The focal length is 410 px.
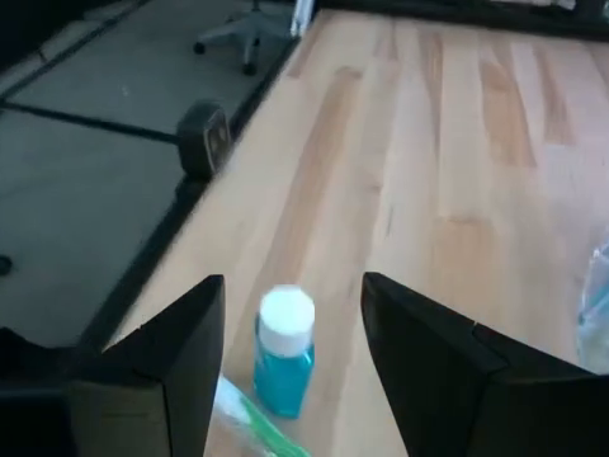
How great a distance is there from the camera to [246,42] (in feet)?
7.50

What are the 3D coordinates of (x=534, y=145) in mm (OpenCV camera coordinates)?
(222, -81, 425)

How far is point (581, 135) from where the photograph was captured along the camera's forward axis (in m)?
0.44

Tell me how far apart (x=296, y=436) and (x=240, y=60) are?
2344 mm

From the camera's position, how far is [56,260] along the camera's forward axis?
124.3 centimetres

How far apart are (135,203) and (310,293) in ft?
4.34

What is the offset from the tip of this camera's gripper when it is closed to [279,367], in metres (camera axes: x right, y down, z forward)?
(-0.010, 0.043, 0.072)

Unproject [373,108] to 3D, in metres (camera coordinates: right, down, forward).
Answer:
(0.073, -0.128, 0.452)

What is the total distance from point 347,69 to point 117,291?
15.12 inches

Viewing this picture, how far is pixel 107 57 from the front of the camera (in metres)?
2.23

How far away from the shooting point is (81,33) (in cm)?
244.1

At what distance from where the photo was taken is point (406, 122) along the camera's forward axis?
43.8cm

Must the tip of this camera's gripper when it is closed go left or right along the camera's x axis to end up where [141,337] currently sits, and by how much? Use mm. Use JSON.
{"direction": "left", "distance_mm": 27}

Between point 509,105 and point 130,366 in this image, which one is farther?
point 509,105

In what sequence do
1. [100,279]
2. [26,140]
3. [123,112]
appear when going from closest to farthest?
[100,279], [26,140], [123,112]

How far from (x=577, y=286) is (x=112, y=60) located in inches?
98.20

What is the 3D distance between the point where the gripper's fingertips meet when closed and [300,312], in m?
0.06

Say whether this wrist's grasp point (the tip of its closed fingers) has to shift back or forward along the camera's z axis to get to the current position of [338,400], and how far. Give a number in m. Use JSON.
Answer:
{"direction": "forward", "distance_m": 0.125}

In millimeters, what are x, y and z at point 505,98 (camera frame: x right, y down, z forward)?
(224, -146, 486)

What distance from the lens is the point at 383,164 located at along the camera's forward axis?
0.39 metres

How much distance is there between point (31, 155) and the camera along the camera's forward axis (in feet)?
5.21

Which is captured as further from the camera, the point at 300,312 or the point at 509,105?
the point at 509,105

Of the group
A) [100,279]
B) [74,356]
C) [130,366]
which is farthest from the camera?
[100,279]

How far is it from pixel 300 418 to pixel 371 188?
0.20 metres

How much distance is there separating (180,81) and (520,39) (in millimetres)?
1824

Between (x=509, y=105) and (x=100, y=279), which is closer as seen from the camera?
(x=509, y=105)

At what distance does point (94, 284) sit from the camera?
1193mm
